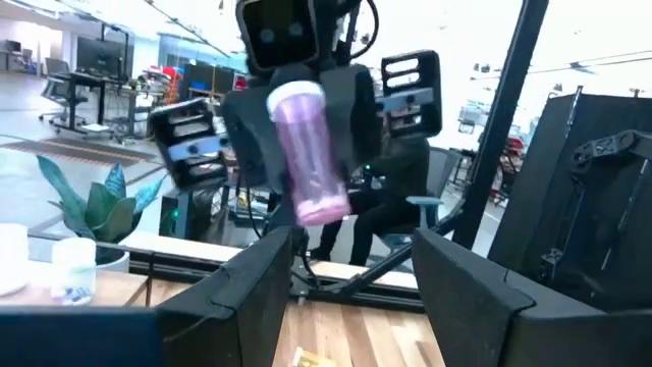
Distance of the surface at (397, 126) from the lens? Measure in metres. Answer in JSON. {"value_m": 0.22}
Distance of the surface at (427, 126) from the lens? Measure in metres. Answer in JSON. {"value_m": 0.22}
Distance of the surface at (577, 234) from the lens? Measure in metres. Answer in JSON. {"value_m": 0.69}
